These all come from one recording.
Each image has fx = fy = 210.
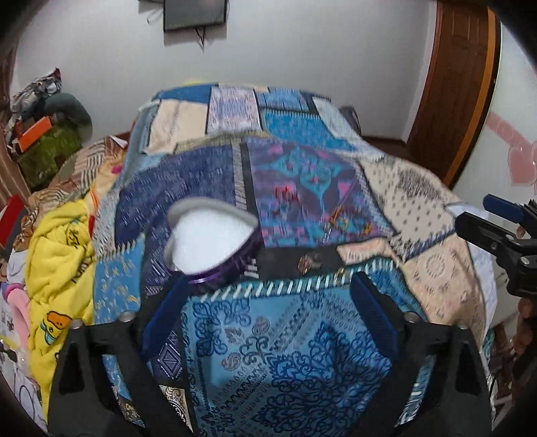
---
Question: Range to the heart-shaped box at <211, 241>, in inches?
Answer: 7.6 inches

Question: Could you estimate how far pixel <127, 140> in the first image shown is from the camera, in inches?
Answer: 28.4 inches

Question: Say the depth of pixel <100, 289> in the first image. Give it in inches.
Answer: 8.6 inches

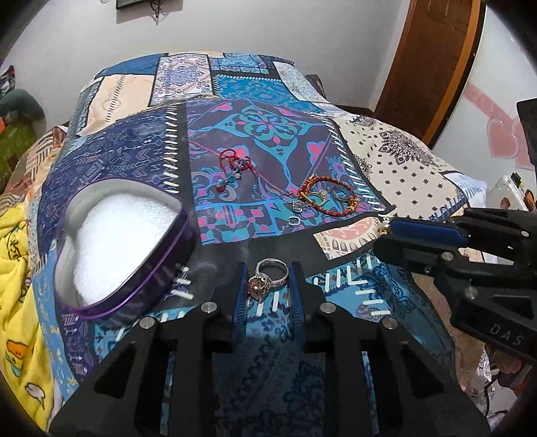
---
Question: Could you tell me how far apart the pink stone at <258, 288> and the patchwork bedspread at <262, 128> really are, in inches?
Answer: 6.7 inches

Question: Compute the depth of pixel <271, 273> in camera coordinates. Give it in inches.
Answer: 5.3 inches

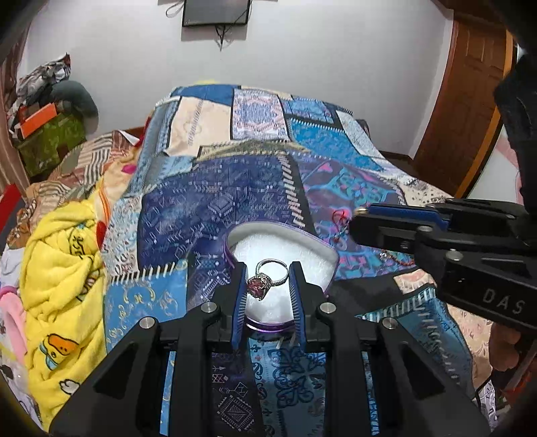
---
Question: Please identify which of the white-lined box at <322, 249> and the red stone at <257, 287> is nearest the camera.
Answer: The red stone

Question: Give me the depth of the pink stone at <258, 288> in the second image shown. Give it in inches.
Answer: 4.8 inches

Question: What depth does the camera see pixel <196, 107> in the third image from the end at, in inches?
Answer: 22.9 inches

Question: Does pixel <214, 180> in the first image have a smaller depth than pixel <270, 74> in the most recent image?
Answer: Yep

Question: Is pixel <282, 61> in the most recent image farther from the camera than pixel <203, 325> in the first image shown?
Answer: Yep

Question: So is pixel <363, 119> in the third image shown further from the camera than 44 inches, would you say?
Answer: Yep

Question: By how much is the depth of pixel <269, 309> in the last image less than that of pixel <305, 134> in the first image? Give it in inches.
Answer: 17.4 inches

